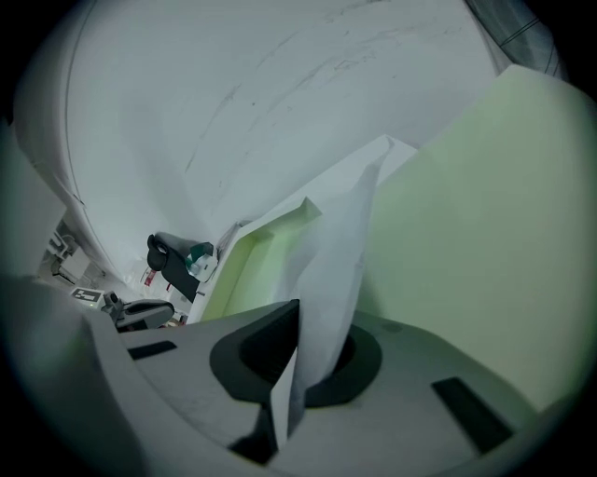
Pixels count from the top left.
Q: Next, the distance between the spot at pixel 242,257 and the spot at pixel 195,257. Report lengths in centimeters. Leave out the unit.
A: 19.5
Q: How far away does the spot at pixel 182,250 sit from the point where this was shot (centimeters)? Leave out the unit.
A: 76.8
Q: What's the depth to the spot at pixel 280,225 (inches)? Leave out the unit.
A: 9.9
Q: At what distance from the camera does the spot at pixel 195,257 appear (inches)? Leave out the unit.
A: 14.8
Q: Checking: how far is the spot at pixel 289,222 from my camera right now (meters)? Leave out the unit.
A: 0.234
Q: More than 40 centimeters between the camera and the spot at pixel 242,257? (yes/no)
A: No.
